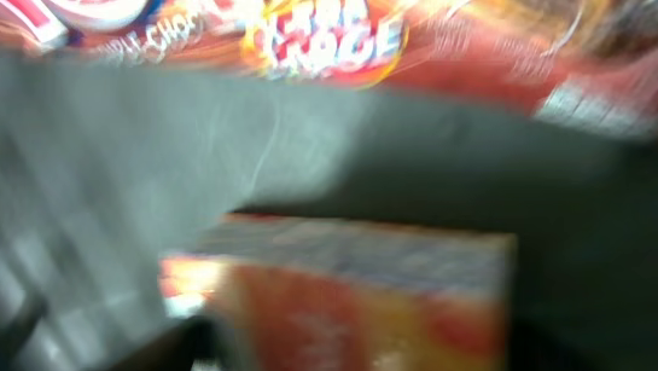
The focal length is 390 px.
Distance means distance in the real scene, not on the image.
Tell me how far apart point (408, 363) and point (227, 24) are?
68 millimetres

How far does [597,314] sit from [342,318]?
0.059 meters

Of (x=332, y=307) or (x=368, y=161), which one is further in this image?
(x=368, y=161)

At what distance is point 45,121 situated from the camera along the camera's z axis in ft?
0.391

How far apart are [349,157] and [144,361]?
0.058 m

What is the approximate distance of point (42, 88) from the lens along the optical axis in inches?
4.55

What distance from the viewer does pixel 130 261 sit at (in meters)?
0.125

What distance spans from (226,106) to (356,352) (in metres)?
0.065

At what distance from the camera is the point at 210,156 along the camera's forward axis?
0.342ft

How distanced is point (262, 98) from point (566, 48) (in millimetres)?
64

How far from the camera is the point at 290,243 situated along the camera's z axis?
82 mm

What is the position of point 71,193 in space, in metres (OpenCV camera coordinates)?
(-0.079, 0.003, 0.124)

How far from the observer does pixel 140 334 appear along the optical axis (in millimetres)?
133

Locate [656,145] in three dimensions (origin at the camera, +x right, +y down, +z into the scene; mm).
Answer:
(62, -8, 70)

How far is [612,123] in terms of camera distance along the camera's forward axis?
2.63 inches

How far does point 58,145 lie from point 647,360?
16.4 centimetres

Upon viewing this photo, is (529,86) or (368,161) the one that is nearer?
(529,86)

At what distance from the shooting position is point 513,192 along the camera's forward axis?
0.266ft

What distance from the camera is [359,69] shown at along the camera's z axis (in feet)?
0.249

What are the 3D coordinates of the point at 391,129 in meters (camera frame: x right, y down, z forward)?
(0.014, -0.012, 0.086)
